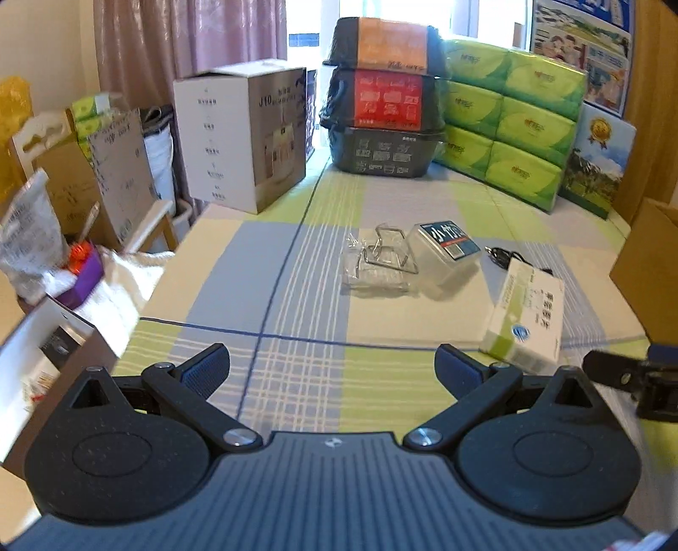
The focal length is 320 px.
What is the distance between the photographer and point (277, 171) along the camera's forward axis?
1.341ft

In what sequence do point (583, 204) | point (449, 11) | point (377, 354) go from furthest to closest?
1. point (449, 11)
2. point (583, 204)
3. point (377, 354)

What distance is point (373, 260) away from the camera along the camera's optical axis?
306 mm

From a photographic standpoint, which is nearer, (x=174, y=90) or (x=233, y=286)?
(x=233, y=286)

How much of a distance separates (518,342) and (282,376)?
19.2 cm

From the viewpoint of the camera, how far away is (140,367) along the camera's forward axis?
223 mm

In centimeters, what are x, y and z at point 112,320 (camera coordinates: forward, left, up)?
(59.3, 50.6, -11.6)

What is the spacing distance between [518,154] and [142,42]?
1618 millimetres

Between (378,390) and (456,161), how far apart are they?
0.461 metres

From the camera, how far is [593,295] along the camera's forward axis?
296 mm

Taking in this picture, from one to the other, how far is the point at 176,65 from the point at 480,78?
1281mm

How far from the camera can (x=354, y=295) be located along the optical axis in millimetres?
298

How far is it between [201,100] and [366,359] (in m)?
0.343

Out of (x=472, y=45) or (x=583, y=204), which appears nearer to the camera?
(x=472, y=45)

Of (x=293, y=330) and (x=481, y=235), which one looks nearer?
(x=293, y=330)

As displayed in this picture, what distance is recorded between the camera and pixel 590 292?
0.300 metres

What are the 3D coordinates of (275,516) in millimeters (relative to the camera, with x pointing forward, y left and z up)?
(39, 9, -40)

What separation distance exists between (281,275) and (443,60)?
40.1 cm

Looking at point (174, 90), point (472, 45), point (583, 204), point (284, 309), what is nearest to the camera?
point (284, 309)

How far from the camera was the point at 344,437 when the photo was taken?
0.198 feet

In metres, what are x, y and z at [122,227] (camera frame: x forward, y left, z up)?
(0.865, 0.691, 0.137)

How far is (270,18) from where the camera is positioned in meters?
0.991

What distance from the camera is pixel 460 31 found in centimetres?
112.2
